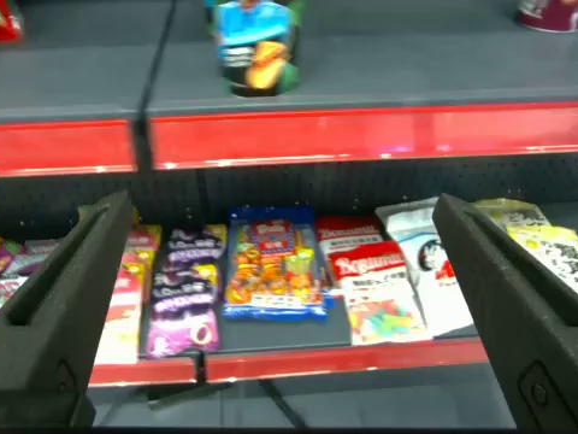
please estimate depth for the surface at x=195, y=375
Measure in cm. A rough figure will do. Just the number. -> 59
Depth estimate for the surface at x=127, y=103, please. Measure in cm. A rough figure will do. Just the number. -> 31
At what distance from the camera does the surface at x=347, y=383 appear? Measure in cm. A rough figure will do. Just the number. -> 97
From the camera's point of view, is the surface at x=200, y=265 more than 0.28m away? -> yes
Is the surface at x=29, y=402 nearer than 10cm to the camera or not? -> yes
